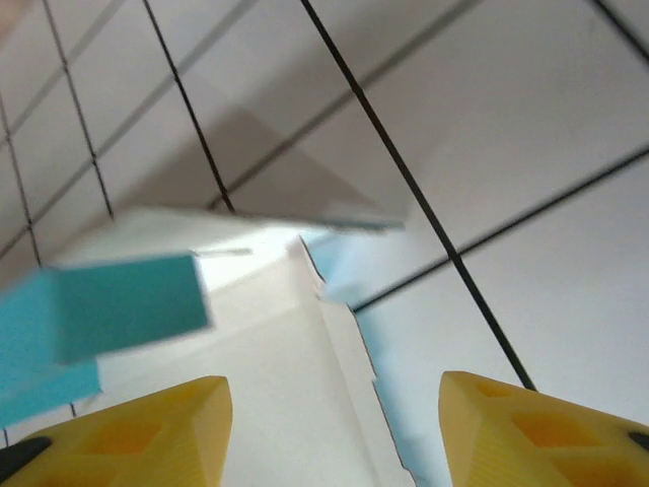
What's the z-distance of the white panel @ [254, 355] from the camera? Answer: 22.7 centimetres
Who's closer to the camera, the spot at pixel [135, 317] or the spot at pixel [458, 87]? Answer: the spot at pixel [135, 317]
I'd like to know which is nearer the camera: the spot at pixel [526, 55] or the spot at pixel [247, 266]. Answer: the spot at pixel [526, 55]
Can you measure the white panel @ [254, 355] to the spot at pixel [541, 47]? Answer: 20.6 centimetres
Looking at this photo, what's the depth of the spot at pixel [394, 296]? Answer: 19.1 centimetres
does the spot at pixel [447, 36] sit further than 30 centimetres away from the lens
(Y/N) Answer: N
